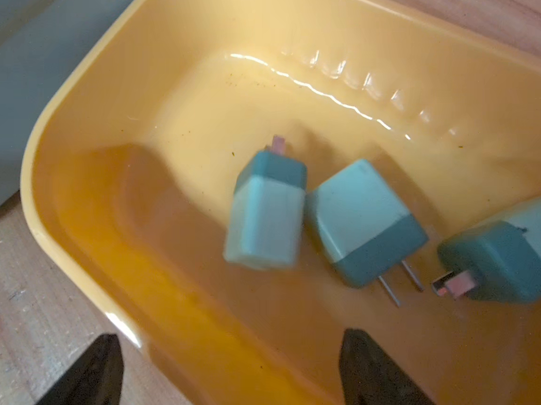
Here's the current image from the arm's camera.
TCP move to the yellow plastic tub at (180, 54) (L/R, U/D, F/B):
Left 3.4 centimetres, up 5.7 centimetres, forward 15.2 centimetres
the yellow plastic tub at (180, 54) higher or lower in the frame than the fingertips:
Higher
